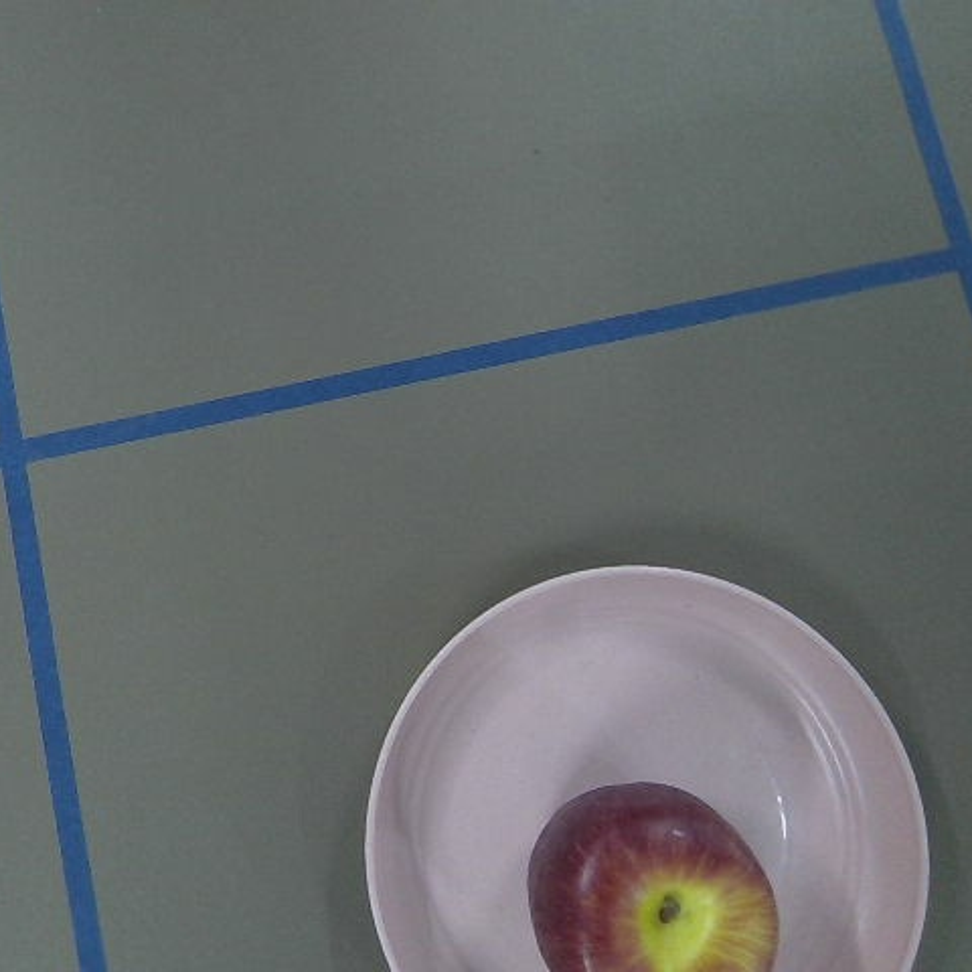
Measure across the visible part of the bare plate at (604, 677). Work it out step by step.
Real size ≈ 19.2 cm
Opposite edges: (375, 769), (910, 769)
Size in pixels = 910 - 375 = 535 px
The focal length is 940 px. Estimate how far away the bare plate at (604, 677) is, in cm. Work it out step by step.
Distance = focal length × real size / size in pixels = 940 × 19.2 / 535 = 33.7 cm
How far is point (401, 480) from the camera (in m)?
0.379
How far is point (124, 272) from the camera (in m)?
0.392
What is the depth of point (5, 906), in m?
0.359
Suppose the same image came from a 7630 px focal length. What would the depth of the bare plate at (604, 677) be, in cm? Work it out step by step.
Distance = focal length × real size / size in pixels = 7630 × 19.2 / 535 = 273.8 cm
